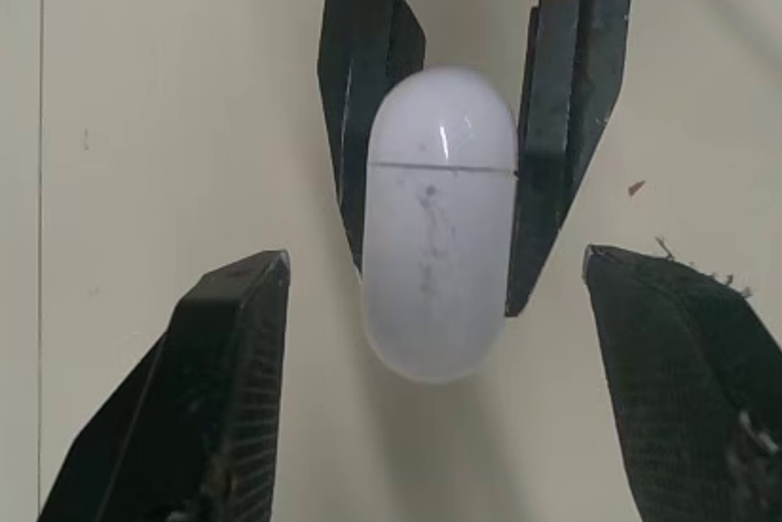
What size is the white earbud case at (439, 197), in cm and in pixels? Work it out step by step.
True size ≈ 4.3 cm
Opposite edges: (430, 382), (447, 68)
Size in the image = √((447 − 430)² + (382 − 68)²) = 314 px
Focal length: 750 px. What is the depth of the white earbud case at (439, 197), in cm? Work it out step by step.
Distance = focal length × true size ÷ size in the image = 750 × 4.3 ÷ 314 = 10.3 cm
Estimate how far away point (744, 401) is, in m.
0.06
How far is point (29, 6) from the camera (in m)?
0.38
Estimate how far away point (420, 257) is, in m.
0.09
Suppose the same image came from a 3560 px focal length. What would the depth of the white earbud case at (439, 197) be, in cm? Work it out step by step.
Distance = focal length × true size ÷ size in the image = 3560 × 4.3 ÷ 314 = 48.8 cm
